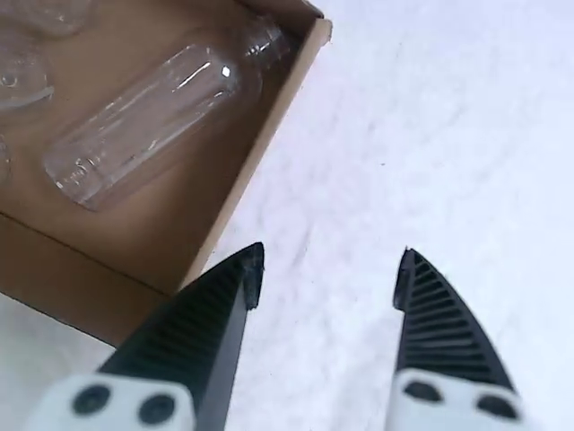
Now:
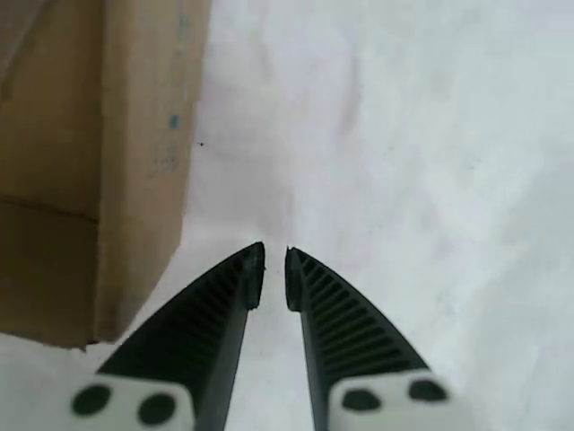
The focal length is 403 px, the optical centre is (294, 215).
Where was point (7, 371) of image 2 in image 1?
[16, 373]
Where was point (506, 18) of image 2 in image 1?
[392, 235]
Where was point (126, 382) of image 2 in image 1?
on the gripper
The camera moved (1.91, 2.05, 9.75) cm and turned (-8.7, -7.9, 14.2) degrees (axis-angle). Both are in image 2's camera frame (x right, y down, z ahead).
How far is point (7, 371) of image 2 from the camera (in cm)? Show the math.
In image 1: (16, 373)
Lens distortion: small
Without the rotation = (16, 373) rotated by (8.7, 7.9, -14.2) degrees = (136, 346)
Disparity in x = 136 - 7 = 129 px
Pixels from centre = 136 - 294 = -158 px
Depth = (focal length × move right - pixels from centre × move ahead) / disparity = (403 × 1.91 - (-158) × 9.75) / 129 = (769.73 - (-1540.5)) / 129 = 2310.23 / 129 = 17.9 cm
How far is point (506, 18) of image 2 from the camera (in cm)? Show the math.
In image 1: (392, 235)
Lens distortion: small
Without the rotation = (392, 235) rotated by (8.7, 7.9, -14.2) degrees = (448, 140)
Disparity in y = 140 - 18 = 122 px
Pixels from centre = 140 - 215 = -75 px
Depth = (focal length × move down - pixels from centre × move ahead) / disparity = (403 × 2.05 - (-75) × 9.75) / 122 = (826.15 - (-731.25)) / 122 = 1557.4 / 122 = 12.8 cm
